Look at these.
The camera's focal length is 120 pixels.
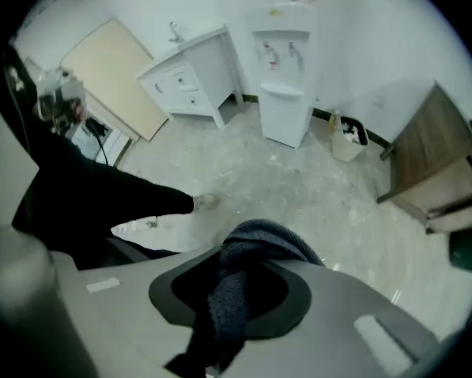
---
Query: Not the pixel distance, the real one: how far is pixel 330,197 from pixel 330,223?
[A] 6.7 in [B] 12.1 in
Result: A
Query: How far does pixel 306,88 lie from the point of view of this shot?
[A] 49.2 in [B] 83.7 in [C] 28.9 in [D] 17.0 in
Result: D
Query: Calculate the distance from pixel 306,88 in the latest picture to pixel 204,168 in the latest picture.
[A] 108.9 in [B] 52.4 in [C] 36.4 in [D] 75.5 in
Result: C
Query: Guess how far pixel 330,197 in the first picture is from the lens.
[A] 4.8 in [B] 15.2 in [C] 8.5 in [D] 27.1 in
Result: D
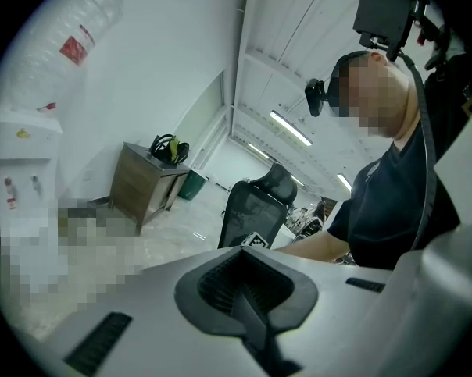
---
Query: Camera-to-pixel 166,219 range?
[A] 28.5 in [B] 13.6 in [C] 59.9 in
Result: C
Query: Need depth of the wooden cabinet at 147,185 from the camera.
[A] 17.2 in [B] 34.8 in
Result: B
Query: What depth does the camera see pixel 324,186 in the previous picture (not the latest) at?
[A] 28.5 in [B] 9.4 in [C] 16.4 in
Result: A
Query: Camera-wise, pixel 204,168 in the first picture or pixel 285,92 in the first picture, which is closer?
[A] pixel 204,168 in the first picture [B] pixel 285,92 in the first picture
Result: B
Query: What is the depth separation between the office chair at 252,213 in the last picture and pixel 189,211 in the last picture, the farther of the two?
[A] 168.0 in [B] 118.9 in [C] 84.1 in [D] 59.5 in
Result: D
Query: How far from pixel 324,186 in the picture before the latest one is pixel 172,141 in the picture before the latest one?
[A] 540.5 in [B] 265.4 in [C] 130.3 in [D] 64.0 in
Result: D
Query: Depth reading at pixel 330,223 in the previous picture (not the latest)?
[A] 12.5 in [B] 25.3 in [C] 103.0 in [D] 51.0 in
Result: B
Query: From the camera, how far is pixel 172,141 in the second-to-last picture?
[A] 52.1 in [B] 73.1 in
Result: A
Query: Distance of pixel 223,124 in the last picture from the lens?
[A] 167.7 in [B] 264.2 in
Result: A
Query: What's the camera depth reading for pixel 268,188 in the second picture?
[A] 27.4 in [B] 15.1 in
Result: A
